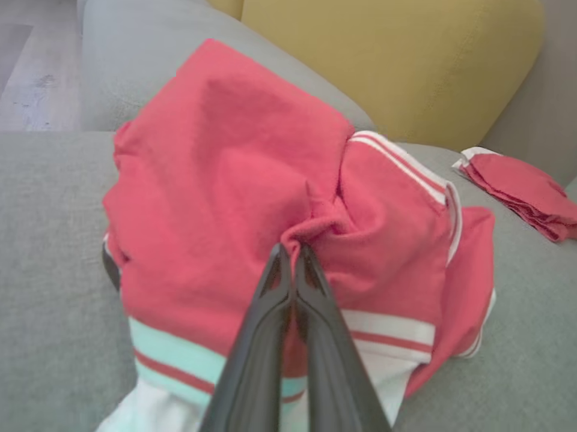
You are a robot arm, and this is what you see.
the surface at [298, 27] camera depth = 97.8 cm
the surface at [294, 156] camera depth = 13.5 cm
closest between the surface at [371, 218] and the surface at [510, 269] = the surface at [371, 218]
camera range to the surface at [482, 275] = 15.2 cm
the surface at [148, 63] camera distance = 48.5 cm
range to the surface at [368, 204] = 11.3 cm
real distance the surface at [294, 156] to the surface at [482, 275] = 11.7 cm
